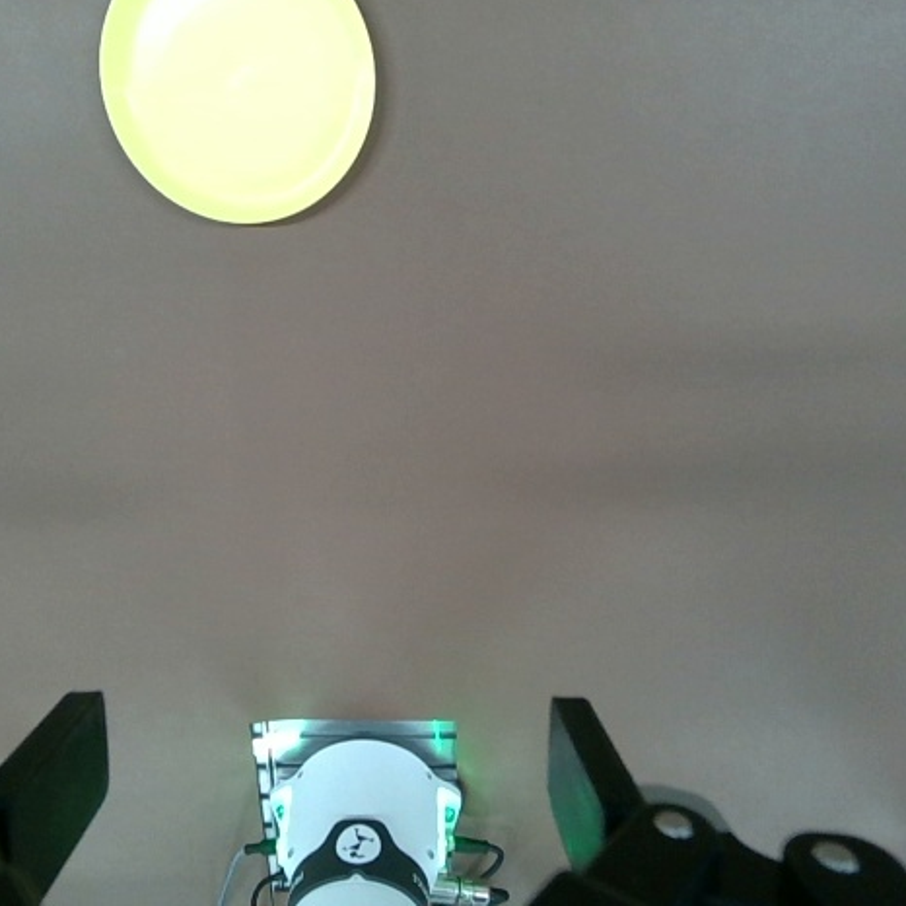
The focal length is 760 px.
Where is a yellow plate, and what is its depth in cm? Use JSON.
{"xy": [236, 74], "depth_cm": 51.5}
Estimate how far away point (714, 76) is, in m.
0.51
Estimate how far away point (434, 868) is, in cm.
66.8
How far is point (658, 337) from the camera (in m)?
0.58
